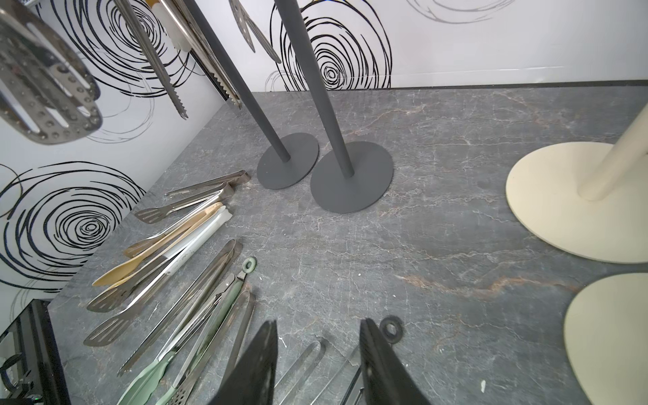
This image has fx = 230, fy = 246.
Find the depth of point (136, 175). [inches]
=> Depth: 25.8 in.
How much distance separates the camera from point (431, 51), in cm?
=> 40.7 cm from the camera.
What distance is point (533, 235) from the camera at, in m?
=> Point (533, 235) sits about 0.242 m away.
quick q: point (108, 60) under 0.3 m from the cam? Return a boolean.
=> False
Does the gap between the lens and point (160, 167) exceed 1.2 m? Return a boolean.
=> False
